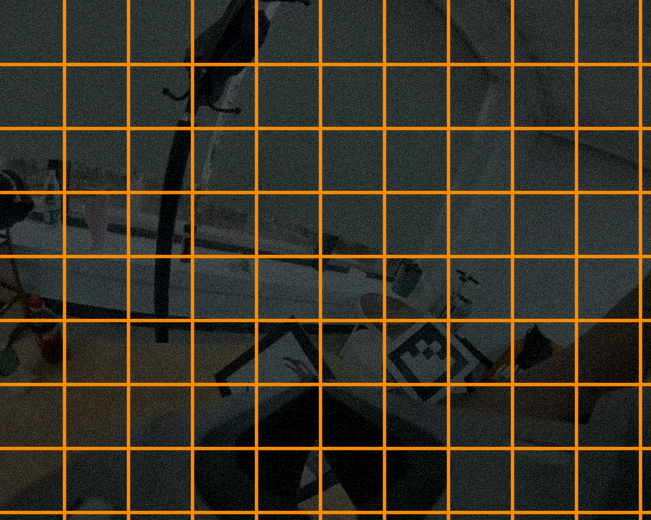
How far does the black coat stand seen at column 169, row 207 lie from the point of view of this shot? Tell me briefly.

That's 49.3 centimeters.

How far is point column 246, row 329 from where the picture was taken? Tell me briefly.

I'd estimate 120.7 centimeters.

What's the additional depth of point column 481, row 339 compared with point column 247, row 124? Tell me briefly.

Just about 124.3 centimeters.

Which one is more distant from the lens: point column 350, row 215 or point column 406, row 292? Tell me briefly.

Probably point column 406, row 292.

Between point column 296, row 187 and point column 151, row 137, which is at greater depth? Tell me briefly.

Point column 296, row 187 sits farther back.

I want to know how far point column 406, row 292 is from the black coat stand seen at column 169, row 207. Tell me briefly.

Roughly 180.3 centimeters.

